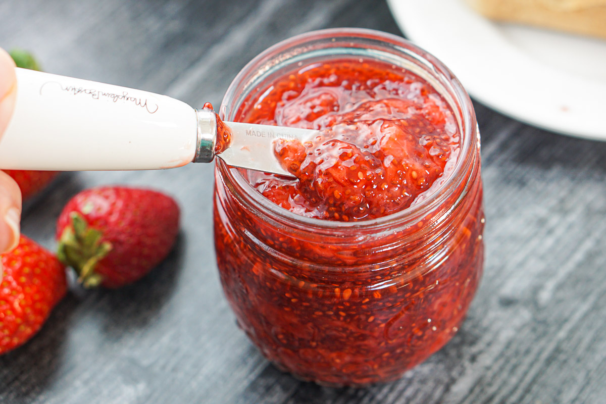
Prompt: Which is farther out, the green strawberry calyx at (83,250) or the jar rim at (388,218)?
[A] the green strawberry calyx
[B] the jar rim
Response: [A] the green strawberry calyx

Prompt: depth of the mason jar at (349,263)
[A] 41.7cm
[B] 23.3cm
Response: [B] 23.3cm

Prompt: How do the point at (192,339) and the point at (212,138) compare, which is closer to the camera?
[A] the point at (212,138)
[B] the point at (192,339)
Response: [A] the point at (212,138)

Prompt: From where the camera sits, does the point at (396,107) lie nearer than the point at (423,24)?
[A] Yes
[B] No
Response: [A] Yes

